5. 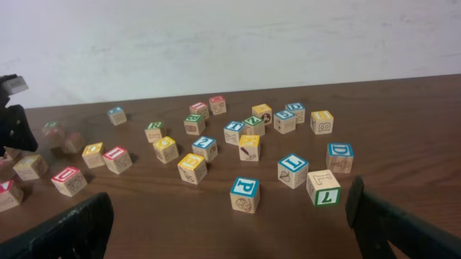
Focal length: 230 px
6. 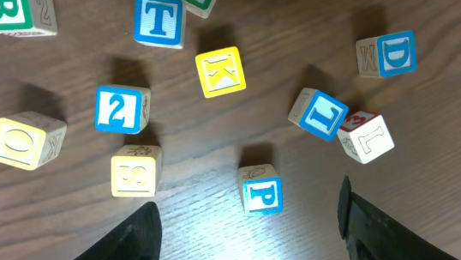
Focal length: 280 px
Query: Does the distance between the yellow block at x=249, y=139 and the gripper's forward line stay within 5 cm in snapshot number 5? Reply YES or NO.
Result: NO.
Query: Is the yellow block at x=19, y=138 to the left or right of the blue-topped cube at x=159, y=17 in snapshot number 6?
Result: left
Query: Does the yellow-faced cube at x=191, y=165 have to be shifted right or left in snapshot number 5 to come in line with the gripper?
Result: right
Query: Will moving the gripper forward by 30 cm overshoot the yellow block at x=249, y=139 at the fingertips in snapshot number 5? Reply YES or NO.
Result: YES.
